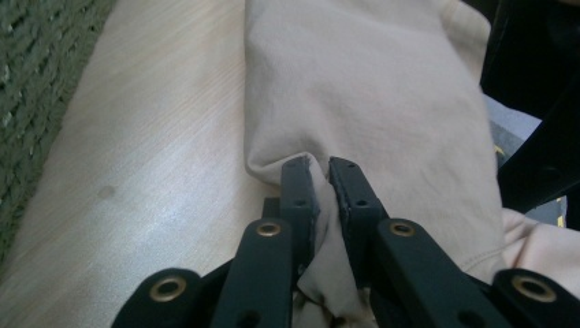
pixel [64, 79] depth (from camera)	0.131m
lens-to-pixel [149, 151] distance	0.141m
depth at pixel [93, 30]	0.157m
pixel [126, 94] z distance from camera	0.153m
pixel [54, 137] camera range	0.128m
